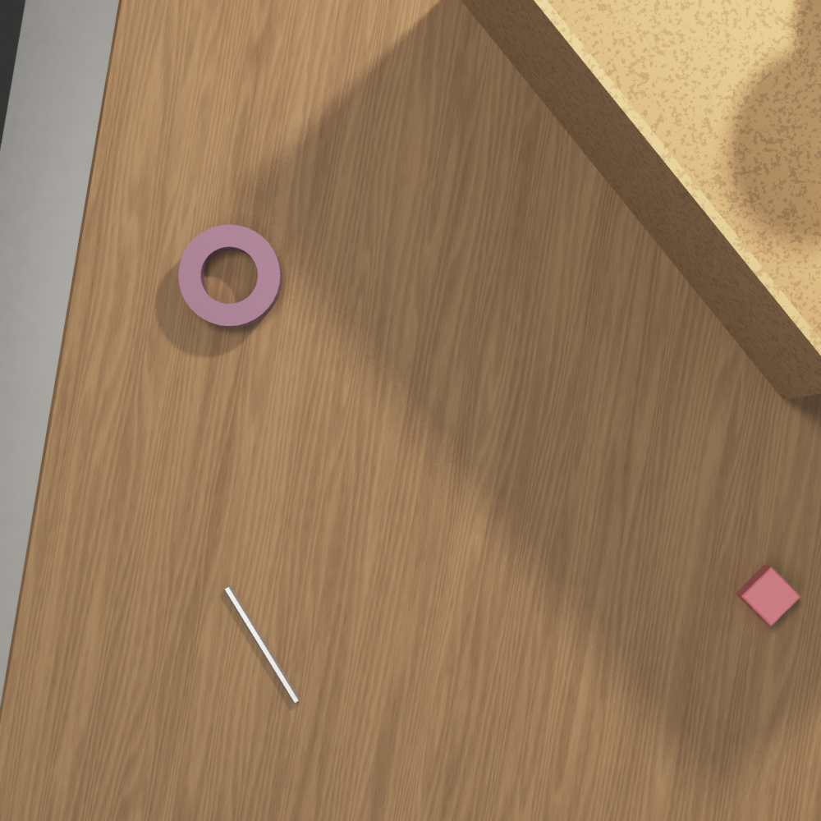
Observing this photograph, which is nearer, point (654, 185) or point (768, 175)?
point (654, 185)

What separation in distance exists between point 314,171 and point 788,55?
0.910ft

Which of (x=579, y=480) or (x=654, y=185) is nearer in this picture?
(x=654, y=185)

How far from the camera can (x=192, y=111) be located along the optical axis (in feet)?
3.779

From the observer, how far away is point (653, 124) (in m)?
1.148

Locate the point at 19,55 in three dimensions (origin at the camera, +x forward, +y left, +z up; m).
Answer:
(2.087, 0.403, 0.366)

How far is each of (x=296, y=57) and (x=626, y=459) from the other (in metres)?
0.295

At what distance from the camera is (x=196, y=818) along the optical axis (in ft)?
3.745

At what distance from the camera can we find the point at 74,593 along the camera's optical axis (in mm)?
1145

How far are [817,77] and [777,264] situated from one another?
10.9 centimetres

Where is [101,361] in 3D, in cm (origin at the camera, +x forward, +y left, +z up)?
(114.8, 17.5, 2.8)

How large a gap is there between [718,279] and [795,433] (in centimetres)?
12.8

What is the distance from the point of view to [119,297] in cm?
114.9

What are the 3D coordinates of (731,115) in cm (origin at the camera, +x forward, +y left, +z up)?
(114.9, -18.2, 16.7)

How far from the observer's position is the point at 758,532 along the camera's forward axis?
3.758 ft

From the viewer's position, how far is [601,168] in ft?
3.734

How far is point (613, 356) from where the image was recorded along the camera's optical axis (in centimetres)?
114.8

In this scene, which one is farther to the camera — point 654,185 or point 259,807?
point 259,807

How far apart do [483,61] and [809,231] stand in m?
0.208

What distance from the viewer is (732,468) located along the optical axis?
114.6cm

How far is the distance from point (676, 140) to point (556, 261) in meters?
0.096
